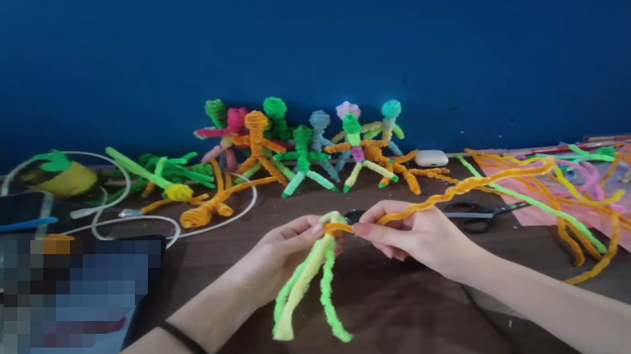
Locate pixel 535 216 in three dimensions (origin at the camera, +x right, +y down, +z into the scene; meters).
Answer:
(0.282, 0.066, 0.333)

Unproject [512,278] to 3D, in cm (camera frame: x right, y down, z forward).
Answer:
(14.5, 9.9, 18.6)

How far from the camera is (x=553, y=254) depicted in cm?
27.9

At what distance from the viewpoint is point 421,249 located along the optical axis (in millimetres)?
205

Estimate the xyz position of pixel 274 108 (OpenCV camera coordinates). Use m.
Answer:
(-0.047, -0.113, 0.401)

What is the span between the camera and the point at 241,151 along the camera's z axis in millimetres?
468

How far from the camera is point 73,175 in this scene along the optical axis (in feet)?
1.382

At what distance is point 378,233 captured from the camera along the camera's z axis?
0.745 ft

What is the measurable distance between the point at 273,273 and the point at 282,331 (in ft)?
0.210

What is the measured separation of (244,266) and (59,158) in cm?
32.3

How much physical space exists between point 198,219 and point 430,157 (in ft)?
1.147

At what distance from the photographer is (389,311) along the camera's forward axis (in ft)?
0.789

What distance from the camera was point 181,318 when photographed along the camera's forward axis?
22.0 cm

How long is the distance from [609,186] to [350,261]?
1.335ft

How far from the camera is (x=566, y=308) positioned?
0.172 m

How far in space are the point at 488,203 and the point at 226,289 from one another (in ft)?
1.100

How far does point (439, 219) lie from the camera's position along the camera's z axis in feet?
0.727

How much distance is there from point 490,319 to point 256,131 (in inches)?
14.92
